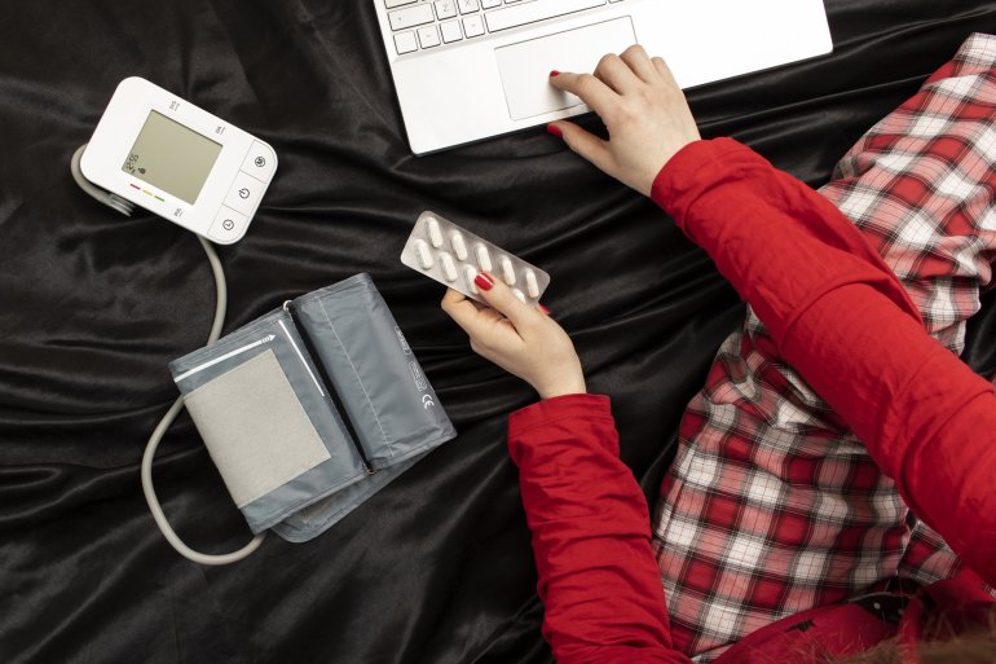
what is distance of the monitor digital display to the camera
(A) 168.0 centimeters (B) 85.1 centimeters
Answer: B
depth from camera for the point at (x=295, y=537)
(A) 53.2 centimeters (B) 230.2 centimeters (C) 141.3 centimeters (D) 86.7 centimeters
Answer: D
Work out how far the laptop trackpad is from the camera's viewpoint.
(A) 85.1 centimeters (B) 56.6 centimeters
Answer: A
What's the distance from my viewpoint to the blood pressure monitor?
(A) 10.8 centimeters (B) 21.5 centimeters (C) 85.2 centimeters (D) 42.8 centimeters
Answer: C
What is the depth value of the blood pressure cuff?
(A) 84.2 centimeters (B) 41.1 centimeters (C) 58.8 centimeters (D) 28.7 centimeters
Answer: A
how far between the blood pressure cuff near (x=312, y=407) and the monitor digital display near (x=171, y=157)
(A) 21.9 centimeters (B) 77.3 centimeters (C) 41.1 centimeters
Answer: A
